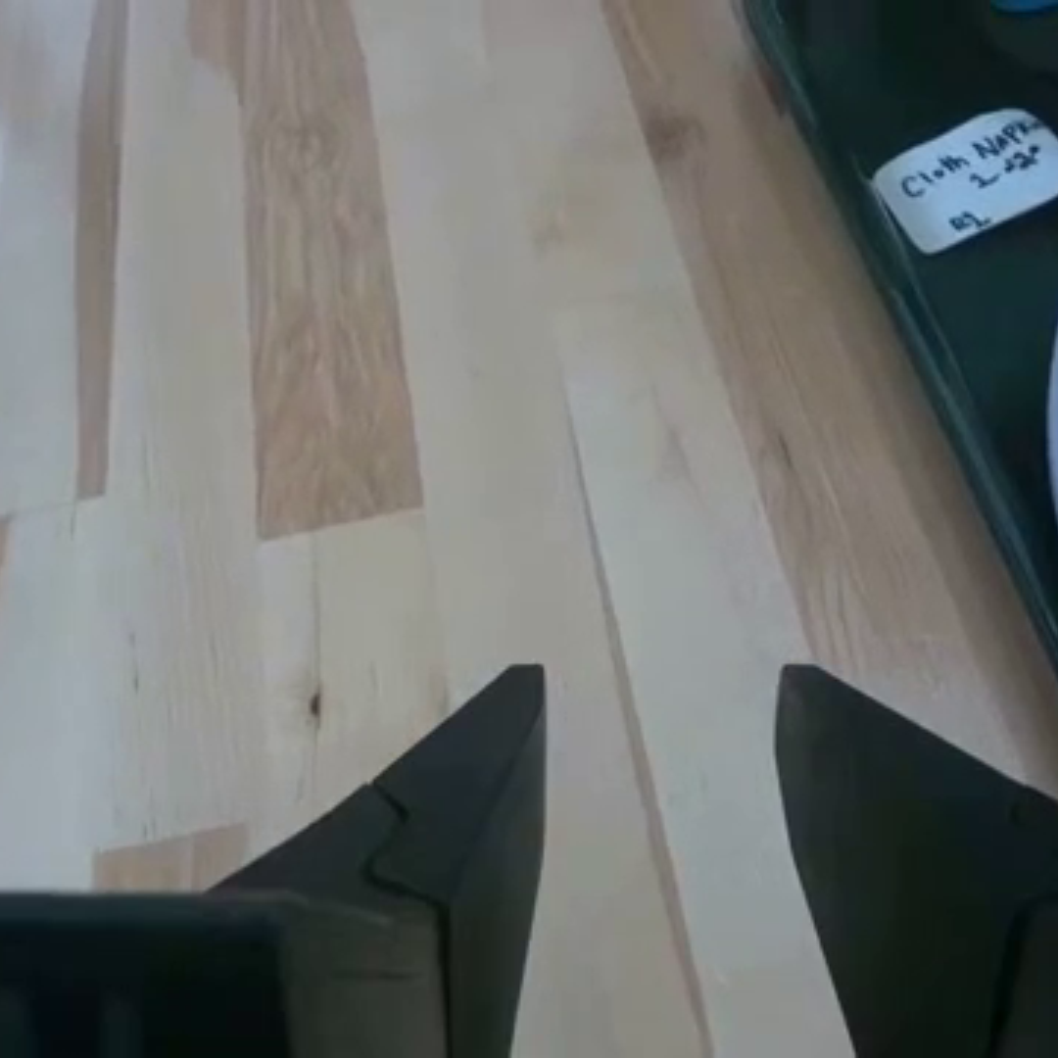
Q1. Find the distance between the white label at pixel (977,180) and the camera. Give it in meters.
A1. 0.272 meters, roughly.

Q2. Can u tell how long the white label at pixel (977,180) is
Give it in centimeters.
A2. 5.5 centimeters or so.

